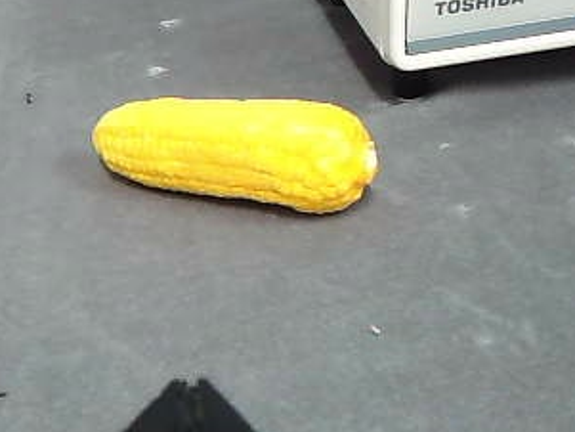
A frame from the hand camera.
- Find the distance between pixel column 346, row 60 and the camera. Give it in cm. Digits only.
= 49.7
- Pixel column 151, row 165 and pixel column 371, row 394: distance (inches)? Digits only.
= 6.0
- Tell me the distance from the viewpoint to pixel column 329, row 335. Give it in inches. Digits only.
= 12.0
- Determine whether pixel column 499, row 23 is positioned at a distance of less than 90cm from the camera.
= Yes
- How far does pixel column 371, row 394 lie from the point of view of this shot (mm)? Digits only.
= 280
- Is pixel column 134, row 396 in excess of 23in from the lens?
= No
